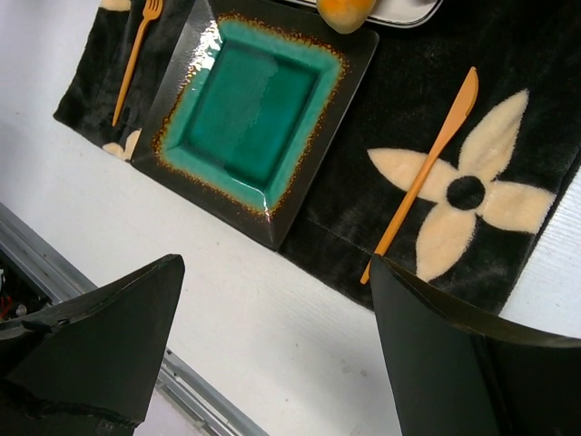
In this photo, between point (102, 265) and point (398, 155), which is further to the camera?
point (102, 265)

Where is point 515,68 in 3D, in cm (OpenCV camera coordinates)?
(16.4, -11.3, 25.7)

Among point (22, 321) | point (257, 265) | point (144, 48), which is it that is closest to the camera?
point (22, 321)

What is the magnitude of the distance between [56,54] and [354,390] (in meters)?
0.587

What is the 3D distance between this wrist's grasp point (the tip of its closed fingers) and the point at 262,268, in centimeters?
20.6

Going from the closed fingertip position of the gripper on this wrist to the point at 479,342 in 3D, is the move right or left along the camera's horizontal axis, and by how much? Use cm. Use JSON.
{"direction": "right", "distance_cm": 4.4}

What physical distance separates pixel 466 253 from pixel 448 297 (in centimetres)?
18.9

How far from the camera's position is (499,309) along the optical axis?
25.5cm

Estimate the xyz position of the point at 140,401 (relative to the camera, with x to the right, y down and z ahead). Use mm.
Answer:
(-46, 54, 107)

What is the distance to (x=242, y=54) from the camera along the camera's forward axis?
35.6 centimetres

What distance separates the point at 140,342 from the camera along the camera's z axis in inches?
4.17

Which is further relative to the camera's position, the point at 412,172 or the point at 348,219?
the point at 348,219

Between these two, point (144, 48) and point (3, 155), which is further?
point (3, 155)

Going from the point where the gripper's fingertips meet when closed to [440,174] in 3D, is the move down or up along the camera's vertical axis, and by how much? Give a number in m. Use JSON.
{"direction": "up", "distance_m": 0.054}

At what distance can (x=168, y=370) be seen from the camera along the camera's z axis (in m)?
0.403

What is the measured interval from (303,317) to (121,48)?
38.5 cm

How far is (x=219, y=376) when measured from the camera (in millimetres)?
366

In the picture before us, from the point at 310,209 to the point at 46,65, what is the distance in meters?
0.475

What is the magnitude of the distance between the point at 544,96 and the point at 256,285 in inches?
11.11

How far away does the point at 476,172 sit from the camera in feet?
0.875

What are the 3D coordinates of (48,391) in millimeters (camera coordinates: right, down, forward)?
(-45, 31, 65)

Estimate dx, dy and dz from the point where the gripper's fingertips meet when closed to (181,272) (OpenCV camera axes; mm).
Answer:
(-40, 4, 1)

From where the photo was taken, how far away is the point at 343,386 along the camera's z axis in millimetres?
313

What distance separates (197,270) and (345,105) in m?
0.226

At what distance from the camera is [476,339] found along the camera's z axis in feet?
0.232

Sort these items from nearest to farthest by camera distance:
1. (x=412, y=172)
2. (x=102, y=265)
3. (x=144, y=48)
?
(x=412, y=172)
(x=144, y=48)
(x=102, y=265)

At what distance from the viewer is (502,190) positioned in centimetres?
26.0
